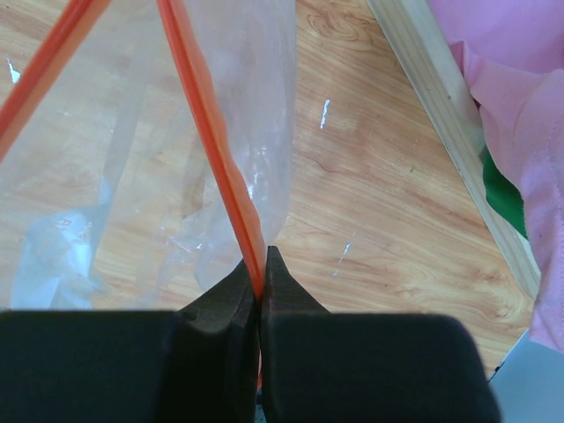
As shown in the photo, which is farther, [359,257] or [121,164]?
[359,257]

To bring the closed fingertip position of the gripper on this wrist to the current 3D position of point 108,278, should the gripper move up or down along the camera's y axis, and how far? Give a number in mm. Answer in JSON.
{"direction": "down", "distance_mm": 50}

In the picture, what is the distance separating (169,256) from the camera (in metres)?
0.342

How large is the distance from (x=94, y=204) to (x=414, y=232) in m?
0.322

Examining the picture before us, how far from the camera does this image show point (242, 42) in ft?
0.971

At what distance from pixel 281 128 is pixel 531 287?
336 mm

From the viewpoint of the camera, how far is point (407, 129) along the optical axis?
326 millimetres

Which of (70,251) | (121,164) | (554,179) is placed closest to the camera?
(554,179)

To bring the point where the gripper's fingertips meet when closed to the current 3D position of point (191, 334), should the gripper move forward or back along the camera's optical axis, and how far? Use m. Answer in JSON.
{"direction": "back", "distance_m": 0.108}

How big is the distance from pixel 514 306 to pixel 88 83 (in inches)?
20.86

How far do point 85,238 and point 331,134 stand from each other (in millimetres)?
253

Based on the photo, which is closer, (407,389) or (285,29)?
(407,389)

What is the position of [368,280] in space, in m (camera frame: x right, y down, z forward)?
(0.101, 0.080, 0.386)

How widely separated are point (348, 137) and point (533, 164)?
0.646 feet

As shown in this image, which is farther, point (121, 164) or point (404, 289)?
point (404, 289)

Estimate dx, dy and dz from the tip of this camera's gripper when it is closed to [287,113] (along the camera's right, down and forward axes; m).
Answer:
(0.014, -0.108, 0.166)

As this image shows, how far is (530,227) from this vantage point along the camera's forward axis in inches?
5.68

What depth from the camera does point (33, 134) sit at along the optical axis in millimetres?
284

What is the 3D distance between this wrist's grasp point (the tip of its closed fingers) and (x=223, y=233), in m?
0.197

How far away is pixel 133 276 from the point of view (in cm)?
34.5

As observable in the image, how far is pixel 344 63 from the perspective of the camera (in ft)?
0.969

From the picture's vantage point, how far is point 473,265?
398 mm

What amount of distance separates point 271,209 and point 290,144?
0.066 meters

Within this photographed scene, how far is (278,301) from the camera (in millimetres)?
85

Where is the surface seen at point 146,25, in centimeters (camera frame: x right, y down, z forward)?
(-10.4, -14.4, 26.6)

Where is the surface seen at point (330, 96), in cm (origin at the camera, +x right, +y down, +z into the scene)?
(4.5, -10.0, 30.4)

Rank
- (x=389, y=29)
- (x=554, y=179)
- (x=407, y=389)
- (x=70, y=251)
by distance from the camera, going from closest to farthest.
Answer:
(x=407, y=389) < (x=554, y=179) < (x=389, y=29) < (x=70, y=251)
